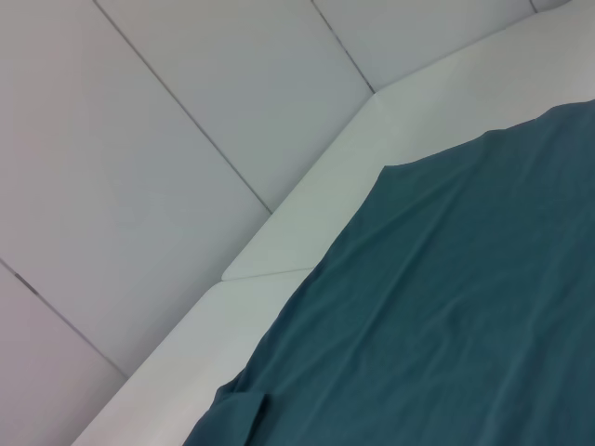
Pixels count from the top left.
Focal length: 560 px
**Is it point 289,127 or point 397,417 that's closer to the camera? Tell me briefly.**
Point 397,417.

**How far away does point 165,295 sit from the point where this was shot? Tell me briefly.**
102.7 cm, roughly.

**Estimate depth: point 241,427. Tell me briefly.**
The depth is 55.5 cm.

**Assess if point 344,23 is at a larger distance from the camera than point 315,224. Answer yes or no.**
Yes

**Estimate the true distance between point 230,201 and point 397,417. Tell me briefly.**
roughly 70.6 cm

